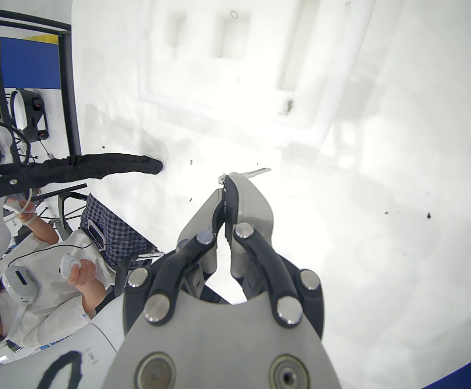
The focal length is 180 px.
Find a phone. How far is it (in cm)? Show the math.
Location: (94, 230)
Endpoints: (89, 219), (104, 249)
Size in the image = √((104 - 89)² + (249 - 219)²) = 34 px
Physical size ≈ 15.3 cm
Depth = focal length × physical size / size in the image = 180 × 15.3 / 34 = 81.0 cm
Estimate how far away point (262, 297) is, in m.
0.062
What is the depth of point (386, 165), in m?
0.189
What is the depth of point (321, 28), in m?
0.159
